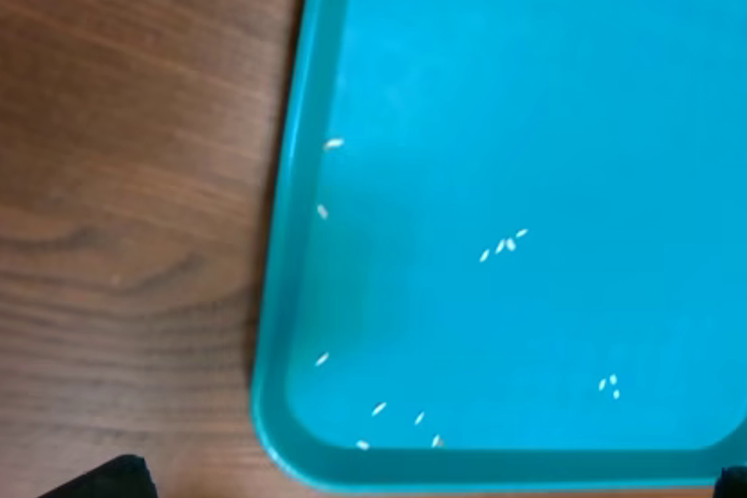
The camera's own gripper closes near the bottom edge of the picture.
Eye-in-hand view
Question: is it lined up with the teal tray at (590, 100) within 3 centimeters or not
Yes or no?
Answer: No

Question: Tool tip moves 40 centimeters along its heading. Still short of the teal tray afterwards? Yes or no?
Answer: No

